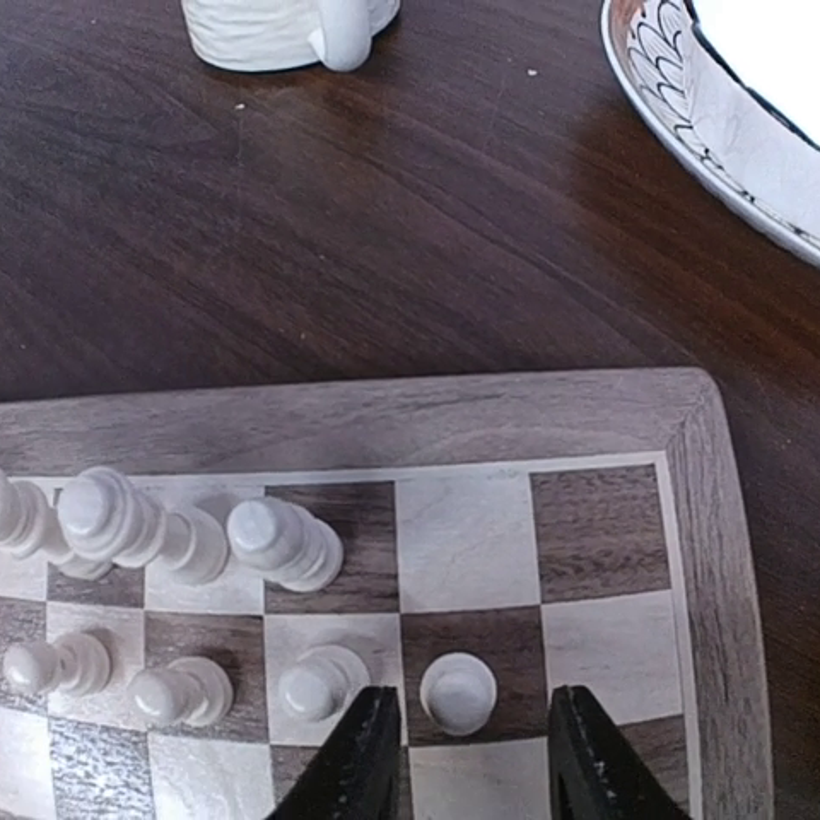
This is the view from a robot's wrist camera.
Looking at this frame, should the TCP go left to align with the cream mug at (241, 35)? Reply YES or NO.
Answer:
YES
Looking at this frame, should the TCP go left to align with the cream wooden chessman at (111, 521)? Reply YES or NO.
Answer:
YES
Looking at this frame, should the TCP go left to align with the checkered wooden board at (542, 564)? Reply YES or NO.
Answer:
NO
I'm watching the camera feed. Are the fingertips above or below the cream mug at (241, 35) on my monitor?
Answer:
below
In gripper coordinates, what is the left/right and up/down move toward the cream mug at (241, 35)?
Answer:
9.4 centimetres left, 14.9 centimetres up
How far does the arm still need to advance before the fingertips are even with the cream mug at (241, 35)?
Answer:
17.4 centimetres
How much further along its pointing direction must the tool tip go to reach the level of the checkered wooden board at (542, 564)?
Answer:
3.7 centimetres
